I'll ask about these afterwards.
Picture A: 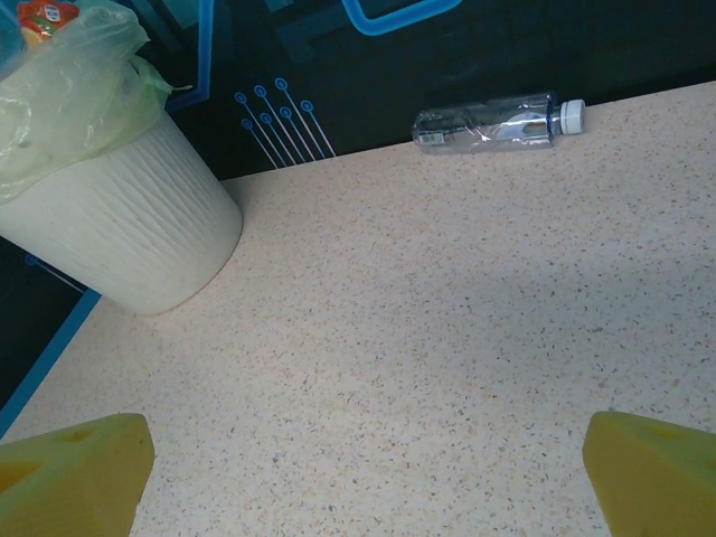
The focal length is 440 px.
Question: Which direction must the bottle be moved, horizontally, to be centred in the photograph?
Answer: Left

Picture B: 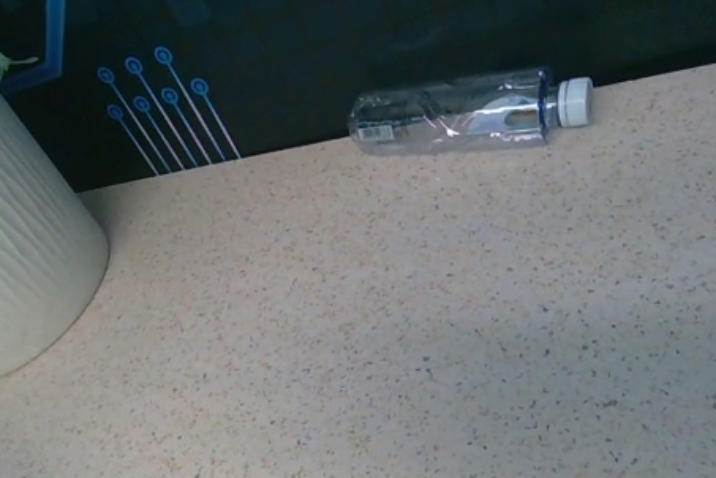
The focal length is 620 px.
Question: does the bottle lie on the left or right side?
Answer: Right

